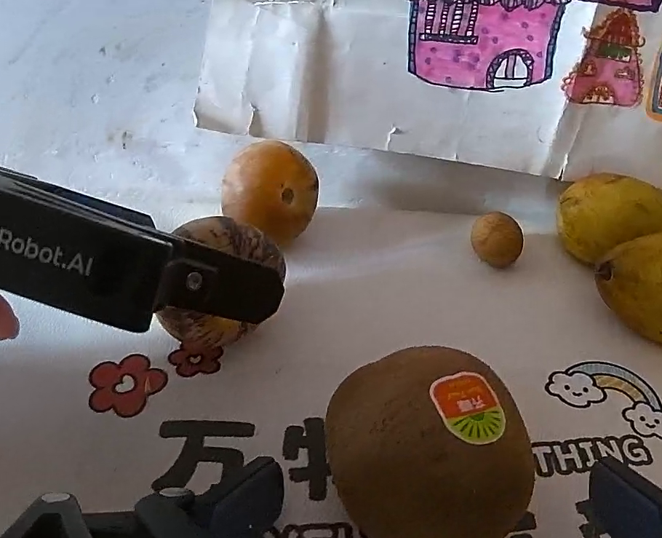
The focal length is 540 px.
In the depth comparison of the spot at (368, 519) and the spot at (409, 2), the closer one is the spot at (368, 519).
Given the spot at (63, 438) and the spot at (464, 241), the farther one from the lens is the spot at (464, 241).
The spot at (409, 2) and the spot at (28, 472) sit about 25.3 cm from each other.
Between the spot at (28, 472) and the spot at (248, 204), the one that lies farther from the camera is the spot at (248, 204).
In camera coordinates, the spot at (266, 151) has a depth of 24.9 cm.
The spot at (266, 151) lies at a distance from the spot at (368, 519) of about 17.0 cm.
